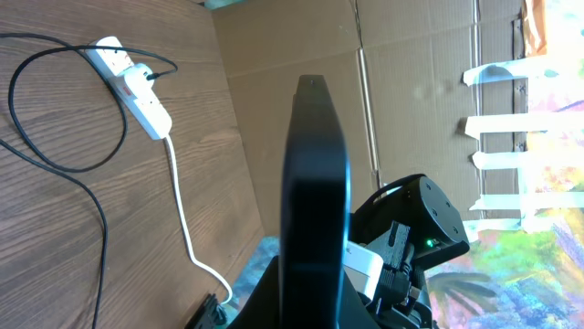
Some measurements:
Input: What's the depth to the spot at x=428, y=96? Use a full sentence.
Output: In this image, the depth of the spot at x=428, y=96 is roughly 86.9 cm.
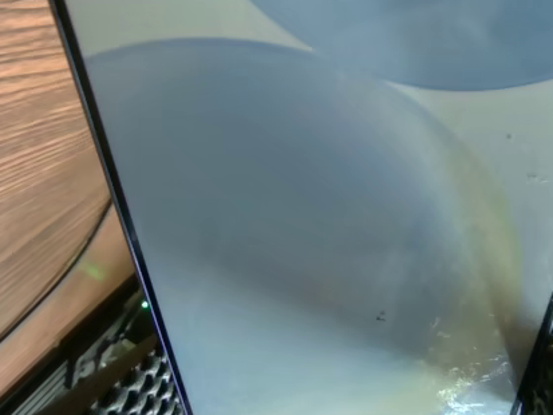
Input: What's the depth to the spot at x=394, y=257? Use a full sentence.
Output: In this image, the depth of the spot at x=394, y=257 is roughly 6.9 cm.
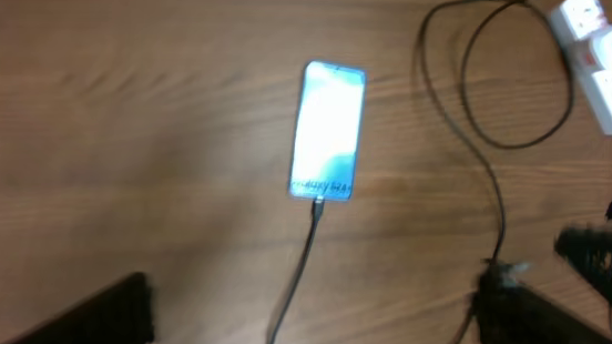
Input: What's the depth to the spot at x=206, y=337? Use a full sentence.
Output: In this image, the depth of the spot at x=206, y=337 is roughly 40.6 cm.
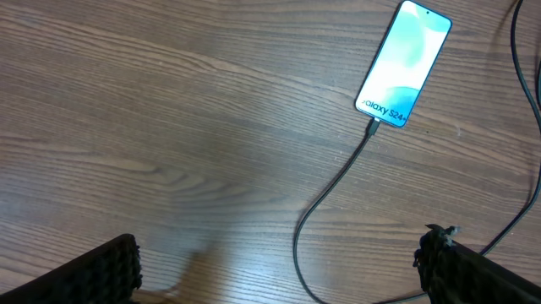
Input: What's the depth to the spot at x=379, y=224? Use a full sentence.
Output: In this image, the depth of the spot at x=379, y=224 is roughly 39.6 cm.
